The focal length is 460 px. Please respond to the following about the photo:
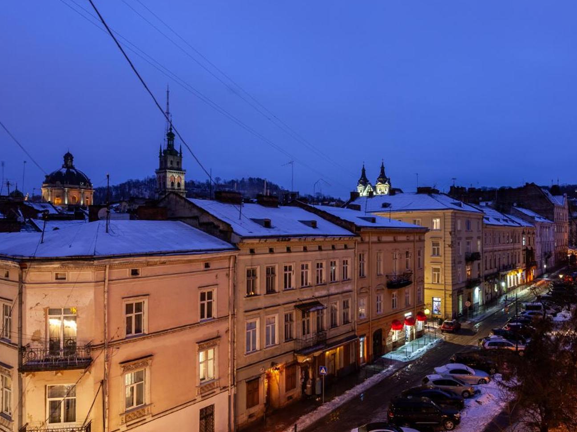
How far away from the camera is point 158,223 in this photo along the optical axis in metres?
24.8

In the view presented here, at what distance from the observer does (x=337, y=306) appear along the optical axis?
32.1m

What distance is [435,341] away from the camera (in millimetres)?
41758

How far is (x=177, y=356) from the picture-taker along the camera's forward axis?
2069 centimetres

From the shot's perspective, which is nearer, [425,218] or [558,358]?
[558,358]

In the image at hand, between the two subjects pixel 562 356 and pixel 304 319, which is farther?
pixel 304 319

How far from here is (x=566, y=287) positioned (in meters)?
51.7

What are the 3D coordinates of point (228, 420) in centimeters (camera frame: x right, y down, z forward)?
(-306, 1046, 2320)

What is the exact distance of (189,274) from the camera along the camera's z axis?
850 inches

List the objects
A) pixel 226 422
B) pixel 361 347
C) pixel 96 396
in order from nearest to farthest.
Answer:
pixel 96 396
pixel 226 422
pixel 361 347

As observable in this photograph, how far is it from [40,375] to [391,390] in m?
21.1

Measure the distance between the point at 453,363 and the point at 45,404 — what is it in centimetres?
2591

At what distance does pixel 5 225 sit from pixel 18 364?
10.4 metres

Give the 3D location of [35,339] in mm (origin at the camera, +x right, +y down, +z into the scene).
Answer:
(-9456, 4646, 17037)

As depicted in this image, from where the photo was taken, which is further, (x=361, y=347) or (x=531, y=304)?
(x=531, y=304)

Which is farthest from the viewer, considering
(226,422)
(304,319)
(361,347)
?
(361,347)

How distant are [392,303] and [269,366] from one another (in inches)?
647

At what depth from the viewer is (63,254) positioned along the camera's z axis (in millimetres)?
17085

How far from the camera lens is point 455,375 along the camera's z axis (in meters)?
30.4

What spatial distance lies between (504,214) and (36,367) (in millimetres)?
70638

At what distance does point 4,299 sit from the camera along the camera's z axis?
18.0 metres

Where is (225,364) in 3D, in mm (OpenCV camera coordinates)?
(-3189, 7584, 23265)

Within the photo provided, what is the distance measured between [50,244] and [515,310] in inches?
1926
